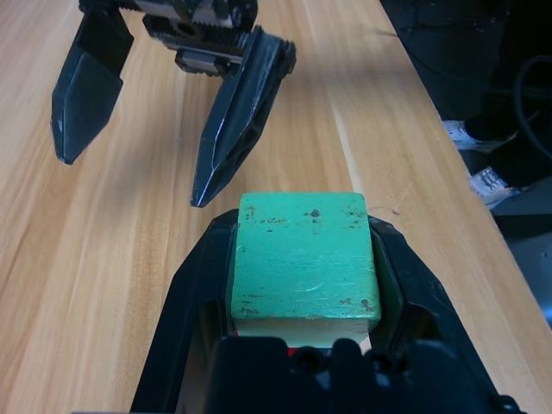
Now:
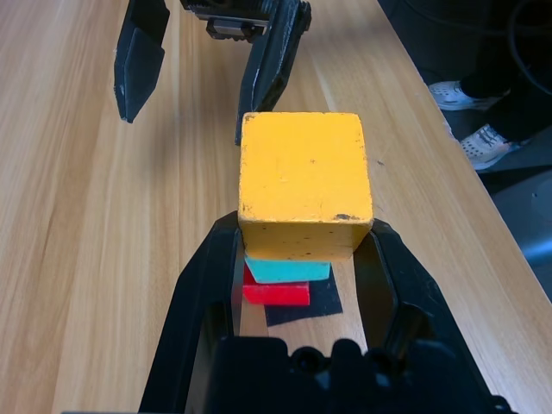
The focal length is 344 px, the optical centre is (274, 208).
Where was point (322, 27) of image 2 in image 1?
[339, 57]
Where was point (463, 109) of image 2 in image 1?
[466, 150]
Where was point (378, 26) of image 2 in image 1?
[398, 63]
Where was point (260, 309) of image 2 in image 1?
hidden
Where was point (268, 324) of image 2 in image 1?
hidden
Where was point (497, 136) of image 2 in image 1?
[498, 180]
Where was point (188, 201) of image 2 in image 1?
[179, 234]
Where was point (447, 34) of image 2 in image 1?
[454, 75]
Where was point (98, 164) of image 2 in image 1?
[84, 181]
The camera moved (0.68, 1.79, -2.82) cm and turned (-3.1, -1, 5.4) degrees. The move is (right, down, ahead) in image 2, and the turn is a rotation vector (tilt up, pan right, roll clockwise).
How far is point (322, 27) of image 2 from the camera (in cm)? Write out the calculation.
Same point in image 1: (339, 57)
Lens distortion: small
With the camera's turn undone = (339, 57) rotated by (3.1, 1, -5.4) degrees = (331, 28)
Disparity in x = 331 − 322 = 9 px, too small to triangulate
Depth by eye ≈ 38.4 cm
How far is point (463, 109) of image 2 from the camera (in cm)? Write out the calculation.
Same point in image 1: (466, 150)
Lens distortion: small
With the camera's turn undone = (466, 150) rotated by (3.1, 1, -5.4) degrees = (469, 111)
Disparity in x = 469 − 463 = 6 px, too small to triangulate
Depth by eye ≈ 129.3 cm
